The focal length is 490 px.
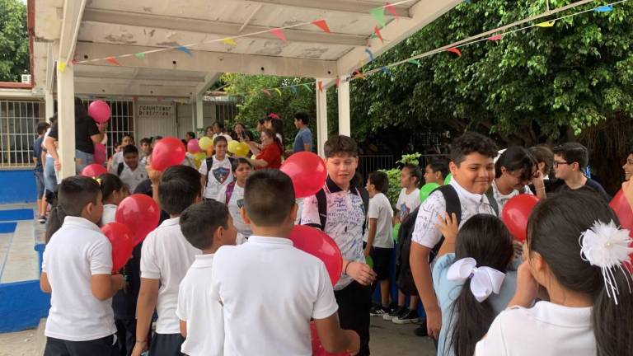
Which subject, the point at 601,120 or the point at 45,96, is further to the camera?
the point at 45,96

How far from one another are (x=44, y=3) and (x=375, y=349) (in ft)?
15.0

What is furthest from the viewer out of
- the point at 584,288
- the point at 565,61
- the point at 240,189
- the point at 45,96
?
the point at 45,96

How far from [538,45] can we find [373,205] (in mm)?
4846

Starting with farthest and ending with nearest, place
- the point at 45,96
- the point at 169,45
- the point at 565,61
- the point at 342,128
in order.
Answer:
1. the point at 45,96
2. the point at 565,61
3. the point at 342,128
4. the point at 169,45

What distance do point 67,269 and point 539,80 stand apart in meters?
8.26

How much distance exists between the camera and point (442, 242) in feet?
7.26

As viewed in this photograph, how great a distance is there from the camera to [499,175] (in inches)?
116

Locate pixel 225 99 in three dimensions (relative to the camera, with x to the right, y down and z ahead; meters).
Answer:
(-2.52, -2.18, 13.46)

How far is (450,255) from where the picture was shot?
188cm

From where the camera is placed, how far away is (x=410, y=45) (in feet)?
33.6

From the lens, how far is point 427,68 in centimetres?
1052

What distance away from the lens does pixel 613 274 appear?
3.26 feet

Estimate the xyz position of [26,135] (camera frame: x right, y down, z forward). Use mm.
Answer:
(-7593, -1113, 12766)

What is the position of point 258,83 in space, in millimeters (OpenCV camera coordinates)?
(-1406, -2284, 11789)

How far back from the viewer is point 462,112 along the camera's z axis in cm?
980

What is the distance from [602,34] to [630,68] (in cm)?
73

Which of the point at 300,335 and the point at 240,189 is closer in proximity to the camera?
the point at 300,335

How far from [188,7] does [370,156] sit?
369 inches

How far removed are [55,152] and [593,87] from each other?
8.13m

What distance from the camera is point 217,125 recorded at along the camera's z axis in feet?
28.9

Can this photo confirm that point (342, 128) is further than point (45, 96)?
No

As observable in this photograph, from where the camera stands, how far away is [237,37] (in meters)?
4.86
